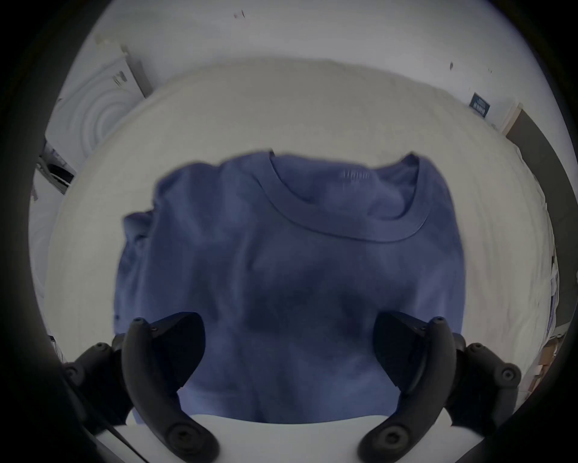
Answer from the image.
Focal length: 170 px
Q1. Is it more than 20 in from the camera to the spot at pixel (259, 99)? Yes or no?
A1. no

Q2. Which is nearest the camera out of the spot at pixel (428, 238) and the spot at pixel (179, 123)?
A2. It's the spot at pixel (428, 238).

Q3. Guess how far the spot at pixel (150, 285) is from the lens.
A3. I'd say 4.5 in.

